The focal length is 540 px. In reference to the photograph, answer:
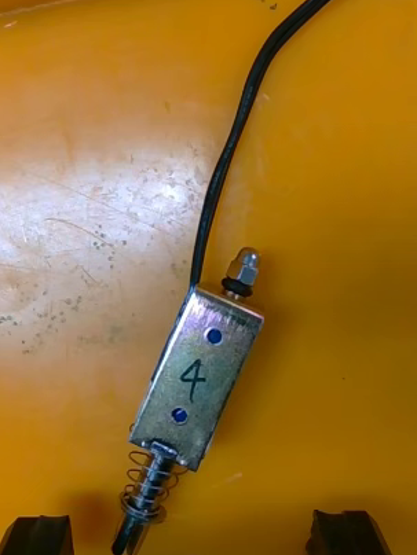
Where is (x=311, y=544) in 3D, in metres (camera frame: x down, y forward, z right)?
(0.050, 0.100, 0.019)

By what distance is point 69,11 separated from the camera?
0.357 ft

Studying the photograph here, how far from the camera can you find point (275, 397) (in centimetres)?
10.7

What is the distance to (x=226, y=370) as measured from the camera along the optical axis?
0.309 ft

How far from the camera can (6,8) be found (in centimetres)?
10.8

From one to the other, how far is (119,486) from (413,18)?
0.358 ft

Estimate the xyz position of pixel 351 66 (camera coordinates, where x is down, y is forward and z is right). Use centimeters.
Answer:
(-4.1, 10.5, 2.8)

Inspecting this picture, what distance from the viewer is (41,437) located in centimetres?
11.1

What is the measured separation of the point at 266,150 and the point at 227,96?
0.043 feet

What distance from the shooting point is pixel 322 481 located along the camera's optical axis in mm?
107

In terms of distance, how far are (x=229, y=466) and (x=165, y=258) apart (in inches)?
1.71

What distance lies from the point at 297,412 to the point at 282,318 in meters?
0.02

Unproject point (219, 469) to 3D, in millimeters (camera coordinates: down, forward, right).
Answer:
(38, 108, 2)

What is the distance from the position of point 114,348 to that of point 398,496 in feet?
0.21

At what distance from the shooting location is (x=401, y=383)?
10.5 cm

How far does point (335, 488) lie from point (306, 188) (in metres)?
0.06

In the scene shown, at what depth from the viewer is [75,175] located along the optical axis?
0.11 m

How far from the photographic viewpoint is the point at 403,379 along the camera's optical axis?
0.345 feet
